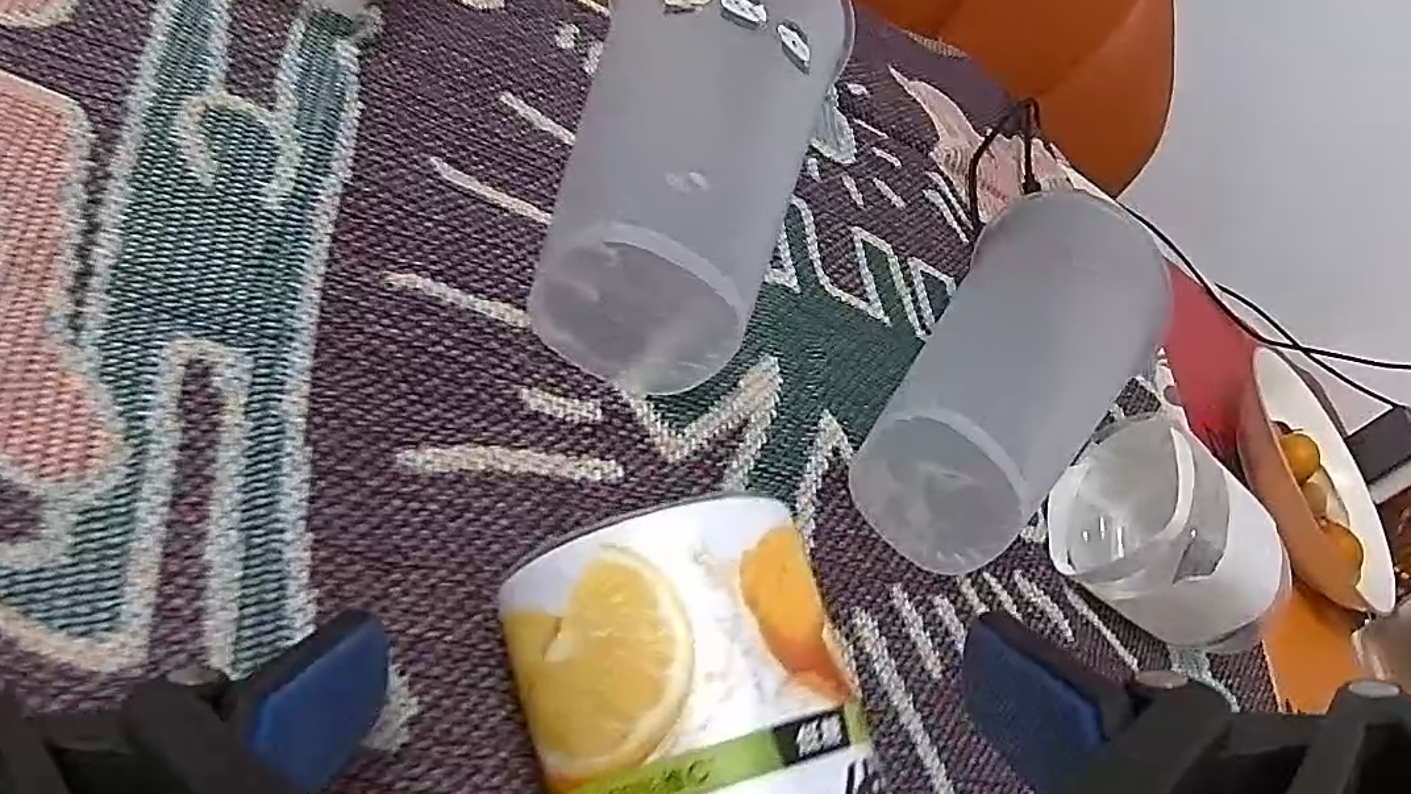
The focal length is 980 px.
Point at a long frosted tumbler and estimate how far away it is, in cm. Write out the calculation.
Location: (729, 19)
Edge pixels: (582, 112), (791, 190)
Size in the image = √((791 − 582)² + (190 − 112)²) = 223 px
Real size ≈ 6.0 cm
Depth = focal length × real size / size in the image = 980 × 6.0 / 223 = 26.4 cm
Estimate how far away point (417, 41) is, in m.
0.284
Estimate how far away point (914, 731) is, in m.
0.253
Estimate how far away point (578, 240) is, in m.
0.224
